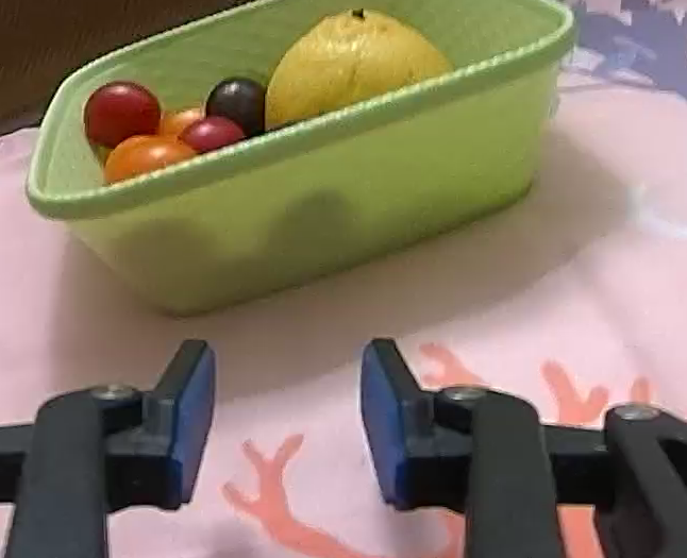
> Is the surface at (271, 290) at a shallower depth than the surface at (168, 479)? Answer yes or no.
no
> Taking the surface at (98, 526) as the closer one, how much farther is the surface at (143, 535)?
around 0.102m
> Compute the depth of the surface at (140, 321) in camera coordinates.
around 0.243m
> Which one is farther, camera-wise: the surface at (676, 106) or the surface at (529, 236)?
the surface at (676, 106)
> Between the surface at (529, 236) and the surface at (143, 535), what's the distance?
around 0.133m
